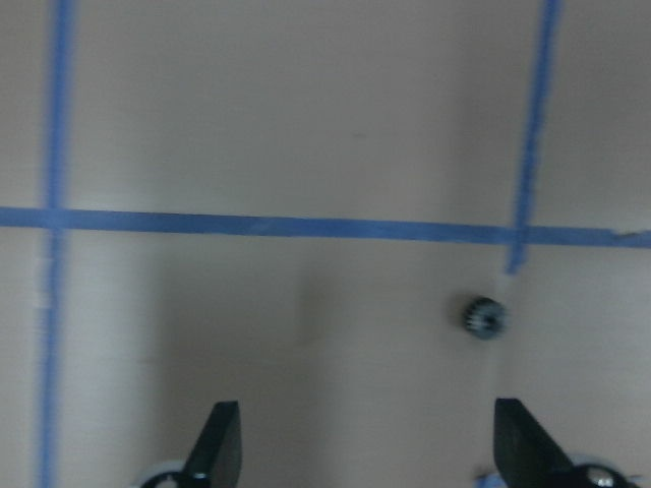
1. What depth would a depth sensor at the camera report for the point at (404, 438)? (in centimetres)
26.4 cm.
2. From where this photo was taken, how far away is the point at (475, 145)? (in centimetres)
24.8 cm.
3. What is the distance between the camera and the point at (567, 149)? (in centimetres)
25.2 cm.
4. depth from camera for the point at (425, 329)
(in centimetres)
25.8 cm.
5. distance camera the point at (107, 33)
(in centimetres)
23.0 cm.
